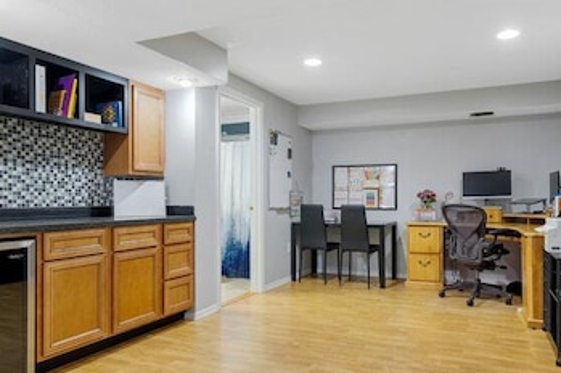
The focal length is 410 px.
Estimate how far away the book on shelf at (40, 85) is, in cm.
270.3
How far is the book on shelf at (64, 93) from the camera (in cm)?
288.1
